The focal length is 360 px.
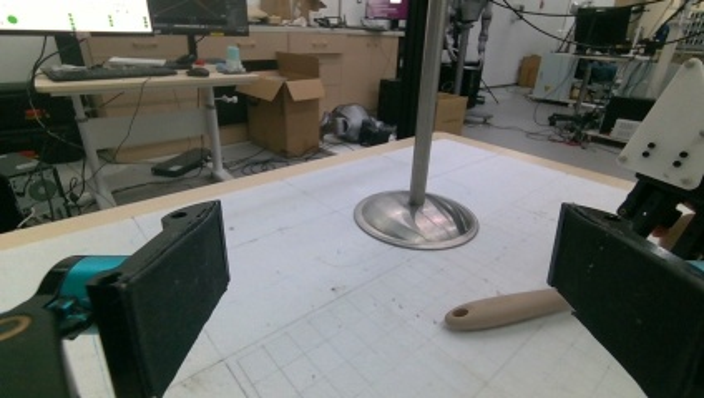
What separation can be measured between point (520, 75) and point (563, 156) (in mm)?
2453

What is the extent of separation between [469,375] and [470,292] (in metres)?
0.089

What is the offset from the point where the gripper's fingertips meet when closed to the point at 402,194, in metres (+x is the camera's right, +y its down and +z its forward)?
(0.058, -0.013, 0.375)

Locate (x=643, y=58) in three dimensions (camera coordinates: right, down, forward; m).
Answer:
(2.665, -1.288, 3.275)

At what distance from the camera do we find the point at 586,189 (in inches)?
21.60

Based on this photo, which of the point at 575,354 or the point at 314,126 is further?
the point at 314,126

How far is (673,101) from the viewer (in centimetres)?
25.5

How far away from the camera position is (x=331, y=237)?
0.398m

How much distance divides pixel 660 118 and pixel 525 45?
517.6 cm

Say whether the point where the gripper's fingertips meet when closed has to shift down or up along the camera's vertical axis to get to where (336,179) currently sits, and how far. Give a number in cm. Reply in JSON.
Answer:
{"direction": "up", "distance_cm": 3.7}

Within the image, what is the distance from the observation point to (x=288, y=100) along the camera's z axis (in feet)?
7.630

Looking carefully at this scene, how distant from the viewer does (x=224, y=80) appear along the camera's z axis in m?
1.549

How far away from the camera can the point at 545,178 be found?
58.3 centimetres

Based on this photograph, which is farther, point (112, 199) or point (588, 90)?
point (588, 90)

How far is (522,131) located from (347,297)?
356.8 centimetres

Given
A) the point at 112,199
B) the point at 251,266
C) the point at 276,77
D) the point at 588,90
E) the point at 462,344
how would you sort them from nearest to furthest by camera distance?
1. the point at 462,344
2. the point at 251,266
3. the point at 112,199
4. the point at 276,77
5. the point at 588,90

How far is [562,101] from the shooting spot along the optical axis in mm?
4149

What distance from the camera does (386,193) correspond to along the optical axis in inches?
19.49

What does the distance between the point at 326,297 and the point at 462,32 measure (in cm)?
378.5

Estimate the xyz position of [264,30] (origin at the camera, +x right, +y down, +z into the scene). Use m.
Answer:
(-0.641, -1.235, 2.627)

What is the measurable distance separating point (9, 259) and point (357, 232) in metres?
0.342

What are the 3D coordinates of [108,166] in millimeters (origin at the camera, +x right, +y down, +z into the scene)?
(-1577, -211, 2316)

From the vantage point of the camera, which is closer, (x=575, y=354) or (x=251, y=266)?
(x=575, y=354)

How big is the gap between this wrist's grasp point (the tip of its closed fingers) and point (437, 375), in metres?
0.178

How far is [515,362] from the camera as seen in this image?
0.833 feet

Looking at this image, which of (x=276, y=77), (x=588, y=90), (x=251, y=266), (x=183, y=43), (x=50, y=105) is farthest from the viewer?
(x=588, y=90)

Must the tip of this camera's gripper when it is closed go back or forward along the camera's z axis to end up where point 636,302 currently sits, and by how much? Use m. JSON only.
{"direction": "back", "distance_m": 0.048}
